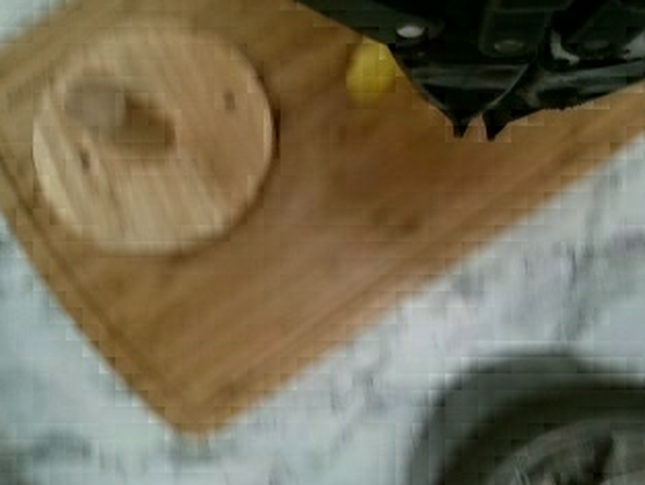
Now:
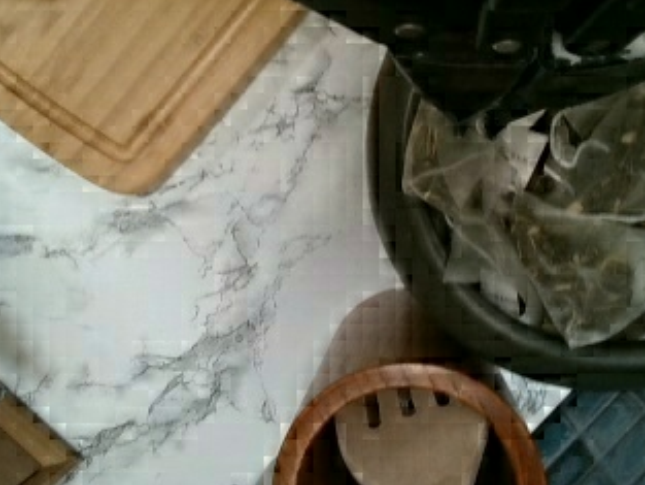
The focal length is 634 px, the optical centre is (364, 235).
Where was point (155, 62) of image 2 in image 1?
[241, 336]
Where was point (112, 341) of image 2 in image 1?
out of view
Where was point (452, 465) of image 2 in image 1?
out of view
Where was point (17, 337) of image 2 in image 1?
out of view
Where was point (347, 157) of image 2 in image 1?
[383, 446]
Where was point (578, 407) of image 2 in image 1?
out of view
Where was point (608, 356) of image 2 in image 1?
out of view
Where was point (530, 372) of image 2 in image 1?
out of view
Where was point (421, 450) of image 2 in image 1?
out of view
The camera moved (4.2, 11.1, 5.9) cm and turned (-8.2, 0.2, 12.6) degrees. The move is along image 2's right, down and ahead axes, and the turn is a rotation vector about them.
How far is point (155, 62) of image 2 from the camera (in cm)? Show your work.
Same point in image 1: (241, 336)
Lens distortion: small
Without the rotation = (241, 336) rotated by (8.2, -0.2, -12.6) degrees = (255, 269)
Shift in y = 269 - 62 = 207 px
Pixels from centre = 269 - 235 = 34 px
Depth = (focal length * move down - pixels from centre * move ahead) / shift = (634 * 11.1 - 34 * 5.9) / 207 = (7037.4 - 200.6) / 207 = 6836.8 / 207 = 33.0 cm
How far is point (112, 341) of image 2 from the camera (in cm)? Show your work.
Same point in image 1: out of view, so can't triangulate
Depth ≈ 36.5 cm
